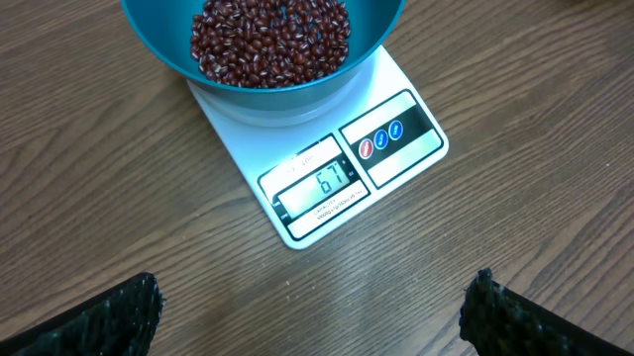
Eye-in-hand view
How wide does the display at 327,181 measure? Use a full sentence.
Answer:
The estimated width of the display at 327,181 is 2.1cm.
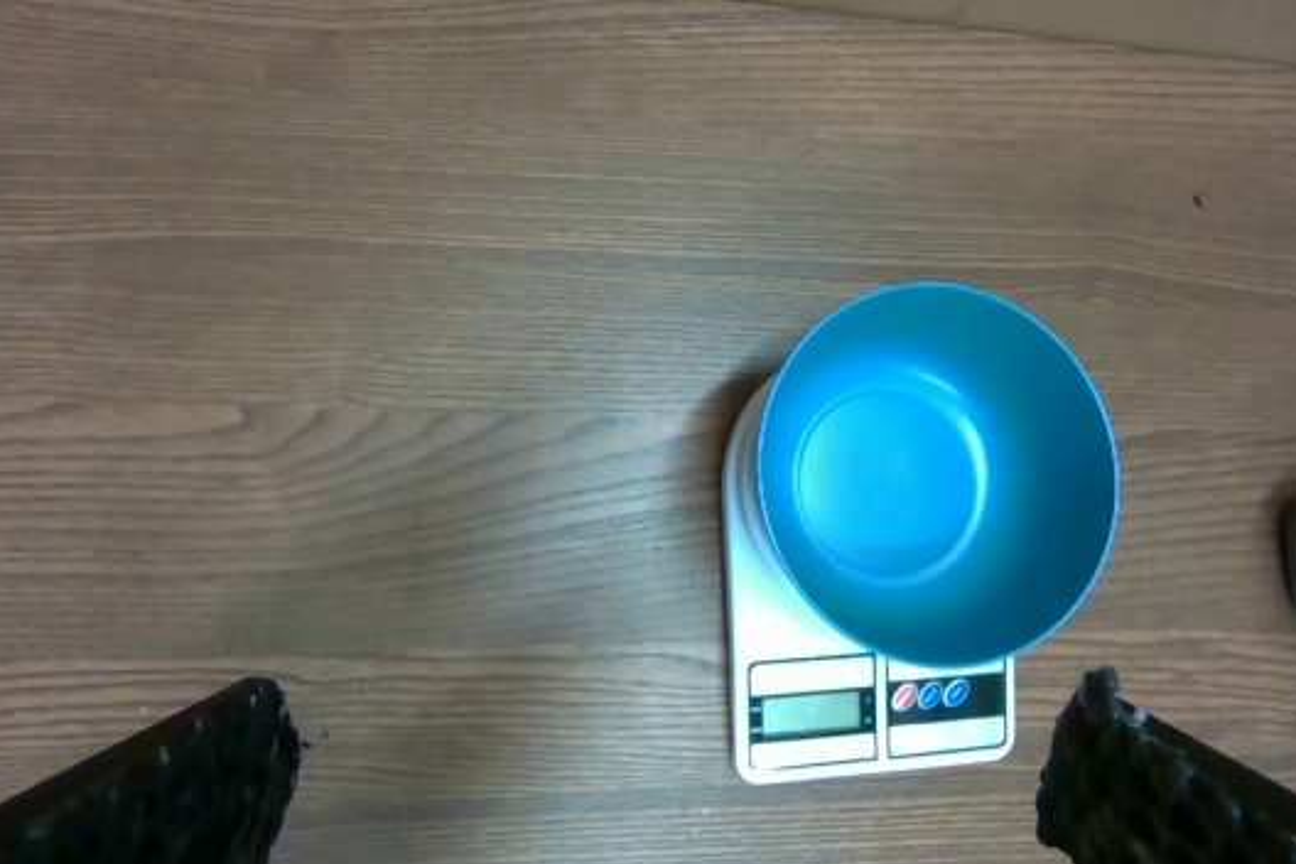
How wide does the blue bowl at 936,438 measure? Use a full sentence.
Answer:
The estimated width of the blue bowl at 936,438 is 16.0cm.
